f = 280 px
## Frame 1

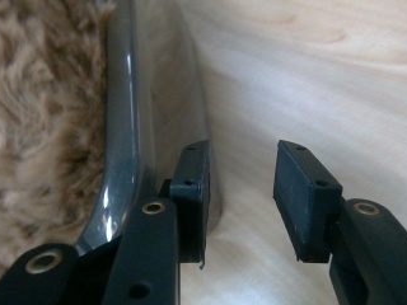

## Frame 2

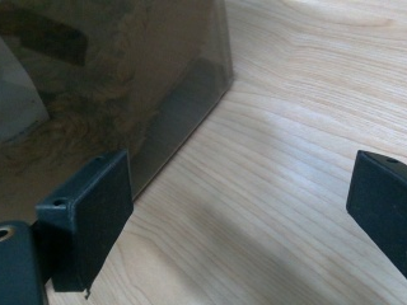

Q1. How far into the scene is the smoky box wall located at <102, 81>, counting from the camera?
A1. 12.6 cm

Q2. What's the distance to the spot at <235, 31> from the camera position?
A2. 23.2 cm

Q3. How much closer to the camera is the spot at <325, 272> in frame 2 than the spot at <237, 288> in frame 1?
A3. 4.7 cm

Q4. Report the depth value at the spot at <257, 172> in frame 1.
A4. 18.8 cm

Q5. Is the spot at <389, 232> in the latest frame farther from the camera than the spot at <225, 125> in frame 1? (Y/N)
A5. N

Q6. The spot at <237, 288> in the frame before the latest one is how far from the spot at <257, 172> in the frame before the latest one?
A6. 7.5 cm

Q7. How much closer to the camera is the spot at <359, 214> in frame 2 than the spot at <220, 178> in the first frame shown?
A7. 10.6 cm

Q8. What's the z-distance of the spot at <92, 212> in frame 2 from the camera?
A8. 7.1 cm

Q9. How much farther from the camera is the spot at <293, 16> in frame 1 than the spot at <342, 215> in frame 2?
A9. 8.0 cm

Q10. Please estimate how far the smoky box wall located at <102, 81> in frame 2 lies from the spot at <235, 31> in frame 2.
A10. 14.7 cm

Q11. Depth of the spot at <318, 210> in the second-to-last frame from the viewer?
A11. 7.5 cm

